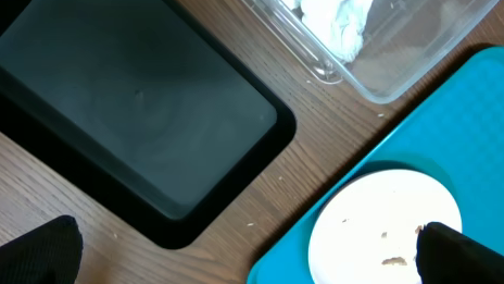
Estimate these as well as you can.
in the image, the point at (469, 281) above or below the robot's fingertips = Below.
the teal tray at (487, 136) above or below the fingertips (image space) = Above.
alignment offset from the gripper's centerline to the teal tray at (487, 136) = Right: 11 inches; down: 5 inches.
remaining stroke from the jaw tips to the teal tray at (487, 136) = 11 inches.
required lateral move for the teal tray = Right.
